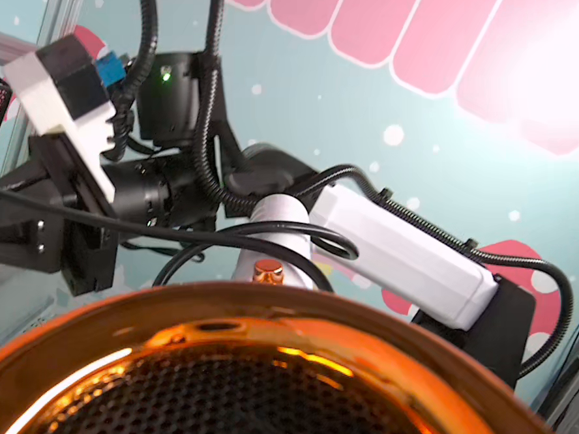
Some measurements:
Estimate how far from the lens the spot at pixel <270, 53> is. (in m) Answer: 0.730 m.
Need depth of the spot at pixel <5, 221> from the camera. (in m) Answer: 0.248 m.
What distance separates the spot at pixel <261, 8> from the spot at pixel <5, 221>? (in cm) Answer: 58.0 cm.
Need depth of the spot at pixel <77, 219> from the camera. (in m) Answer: 0.260 m.
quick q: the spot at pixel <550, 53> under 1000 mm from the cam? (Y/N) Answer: Y.
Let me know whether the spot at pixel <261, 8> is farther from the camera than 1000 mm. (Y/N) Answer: N.
